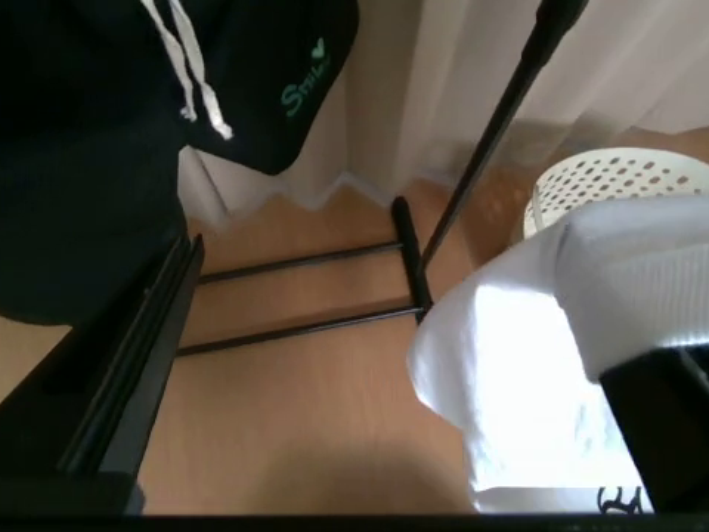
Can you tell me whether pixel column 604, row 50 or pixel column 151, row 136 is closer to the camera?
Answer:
Pixel column 151, row 136.
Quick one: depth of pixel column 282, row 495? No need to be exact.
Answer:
About 100 cm.
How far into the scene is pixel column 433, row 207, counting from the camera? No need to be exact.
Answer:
About 125 cm.
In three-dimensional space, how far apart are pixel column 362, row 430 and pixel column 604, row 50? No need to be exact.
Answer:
About 86 cm.
